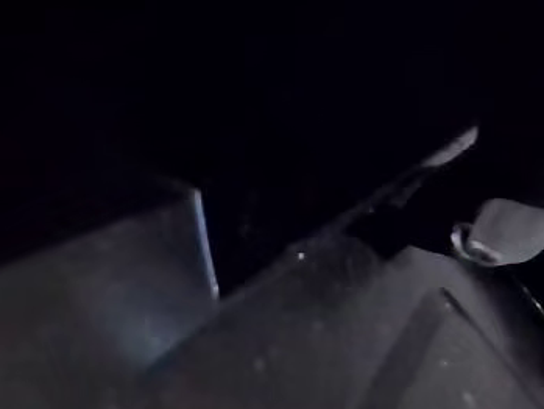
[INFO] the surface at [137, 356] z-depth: 0.066 m
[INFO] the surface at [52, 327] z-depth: 0.061 m
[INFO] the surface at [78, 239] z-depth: 0.070 m
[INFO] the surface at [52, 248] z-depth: 0.067 m
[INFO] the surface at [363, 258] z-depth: 0.106 m
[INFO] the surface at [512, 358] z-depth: 0.129 m
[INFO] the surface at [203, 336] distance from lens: 0.074 m
